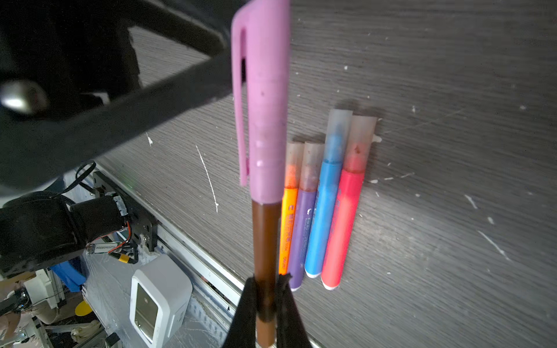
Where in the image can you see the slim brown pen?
(265, 234)

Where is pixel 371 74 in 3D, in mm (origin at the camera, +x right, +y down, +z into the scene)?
(68, -63, 128)

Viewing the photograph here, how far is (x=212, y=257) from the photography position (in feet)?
0.856

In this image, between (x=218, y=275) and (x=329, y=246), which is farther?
(x=218, y=275)

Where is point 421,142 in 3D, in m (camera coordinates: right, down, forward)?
(0.097, -0.020, 0.123)

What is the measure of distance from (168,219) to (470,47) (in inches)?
13.67

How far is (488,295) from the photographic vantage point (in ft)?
0.398

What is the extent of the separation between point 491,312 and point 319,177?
0.430ft

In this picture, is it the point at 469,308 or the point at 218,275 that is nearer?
the point at 469,308

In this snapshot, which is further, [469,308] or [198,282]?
[198,282]

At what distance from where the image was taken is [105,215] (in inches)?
12.55

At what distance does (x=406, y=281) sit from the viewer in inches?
5.69

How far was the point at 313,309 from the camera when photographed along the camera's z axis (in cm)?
19.4

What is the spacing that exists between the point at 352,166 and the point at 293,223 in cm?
7.1

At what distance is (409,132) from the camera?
12.5 cm

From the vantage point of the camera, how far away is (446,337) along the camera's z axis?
13.8 cm

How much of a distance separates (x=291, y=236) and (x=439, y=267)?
106 millimetres

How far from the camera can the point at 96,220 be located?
0.309 metres
